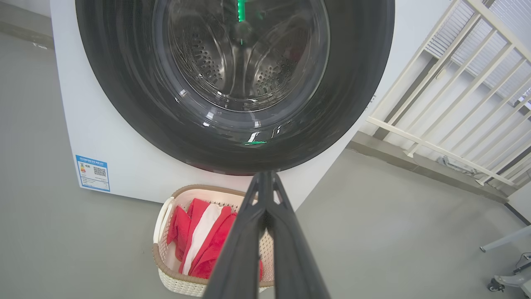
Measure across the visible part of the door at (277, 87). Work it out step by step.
Real size ~ 47.3 cm
Endpoints: (102, 87), (376, 87)
Size in the image = 376 - 102 = 274 px
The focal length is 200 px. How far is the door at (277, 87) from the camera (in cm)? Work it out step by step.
Depth = focal length * real size / size in the image = 200 * 47.3 / 274 = 34.5 cm
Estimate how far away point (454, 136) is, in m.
1.512
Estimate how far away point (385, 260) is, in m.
0.736
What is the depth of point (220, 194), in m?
0.518
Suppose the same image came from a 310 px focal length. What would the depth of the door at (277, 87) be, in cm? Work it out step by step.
Depth = focal length * real size / size in the image = 310 * 47.3 / 274 = 53.5 cm
